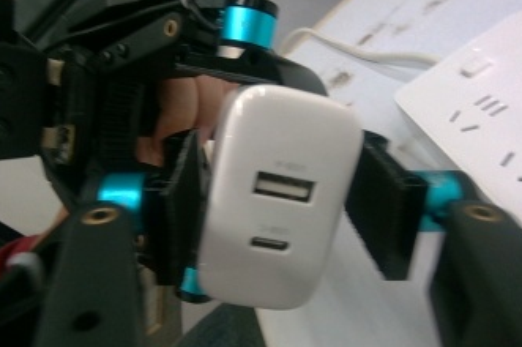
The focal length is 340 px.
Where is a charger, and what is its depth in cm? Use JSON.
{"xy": [289, 133], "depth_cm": 8.3}
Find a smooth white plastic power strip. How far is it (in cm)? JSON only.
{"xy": [491, 103], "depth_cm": 17.0}
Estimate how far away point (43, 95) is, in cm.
14.4
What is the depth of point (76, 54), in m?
0.141
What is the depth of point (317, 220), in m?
0.087
